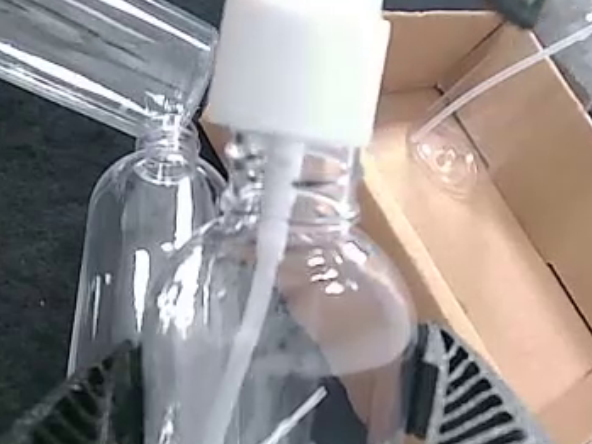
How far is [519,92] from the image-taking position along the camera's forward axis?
1.025 ft

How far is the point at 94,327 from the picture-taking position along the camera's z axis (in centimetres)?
21.1

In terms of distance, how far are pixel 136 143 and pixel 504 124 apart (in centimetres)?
16.2

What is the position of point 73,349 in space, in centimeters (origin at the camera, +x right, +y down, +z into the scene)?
(-6.1, 3.5, 20.7)

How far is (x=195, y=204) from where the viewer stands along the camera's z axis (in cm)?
21.7

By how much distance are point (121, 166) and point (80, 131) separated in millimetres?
31

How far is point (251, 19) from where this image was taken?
0.107 metres

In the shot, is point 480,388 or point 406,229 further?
point 406,229

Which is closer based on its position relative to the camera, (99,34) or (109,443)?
(109,443)

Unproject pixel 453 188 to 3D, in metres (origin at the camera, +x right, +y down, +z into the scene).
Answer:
(0.069, -0.014, 0.342)

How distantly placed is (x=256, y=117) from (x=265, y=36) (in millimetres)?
11

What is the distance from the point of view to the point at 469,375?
0.399 ft

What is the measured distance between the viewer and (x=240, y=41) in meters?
0.108

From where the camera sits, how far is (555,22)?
0.974 ft

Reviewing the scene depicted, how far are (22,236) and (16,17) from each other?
62 mm

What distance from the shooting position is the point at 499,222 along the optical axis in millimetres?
348

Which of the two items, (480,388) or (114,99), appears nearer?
(480,388)
